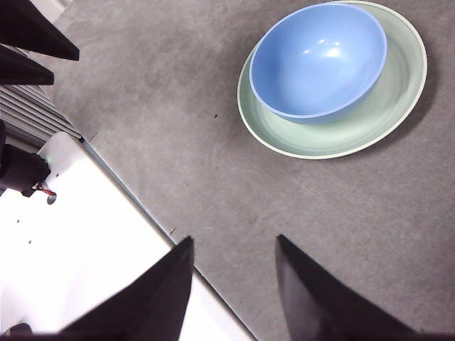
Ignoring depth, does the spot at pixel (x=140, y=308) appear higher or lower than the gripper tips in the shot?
Lower.
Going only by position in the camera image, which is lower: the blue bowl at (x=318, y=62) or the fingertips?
The fingertips.
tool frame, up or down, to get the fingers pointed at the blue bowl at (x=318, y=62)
Up.
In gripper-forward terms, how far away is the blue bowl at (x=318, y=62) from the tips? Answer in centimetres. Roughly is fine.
About 29 cm.
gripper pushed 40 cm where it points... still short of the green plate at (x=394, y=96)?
No.
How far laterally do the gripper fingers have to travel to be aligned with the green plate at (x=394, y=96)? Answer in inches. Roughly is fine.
7 in right.
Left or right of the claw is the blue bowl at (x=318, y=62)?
Right.
